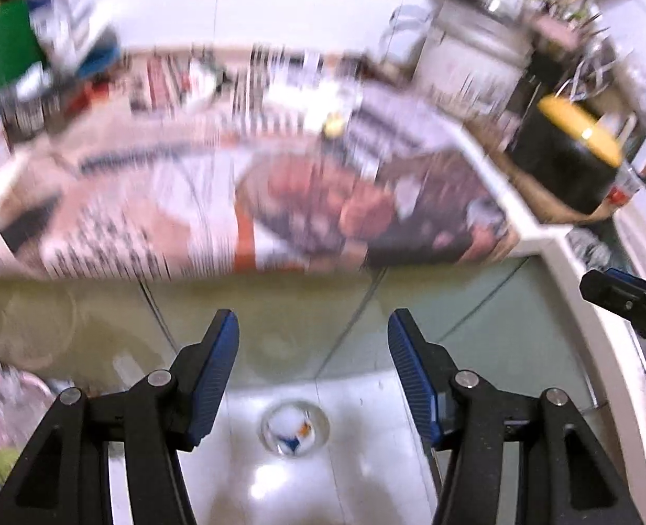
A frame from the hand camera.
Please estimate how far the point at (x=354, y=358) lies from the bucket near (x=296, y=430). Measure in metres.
0.264 m.
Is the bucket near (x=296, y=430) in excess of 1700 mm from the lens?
No.
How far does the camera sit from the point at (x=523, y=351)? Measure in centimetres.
55.2 cm.
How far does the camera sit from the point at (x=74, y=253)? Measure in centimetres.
26.1 cm.
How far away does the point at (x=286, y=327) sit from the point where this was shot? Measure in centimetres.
53.9 cm.
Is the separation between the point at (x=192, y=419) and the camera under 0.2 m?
Yes.
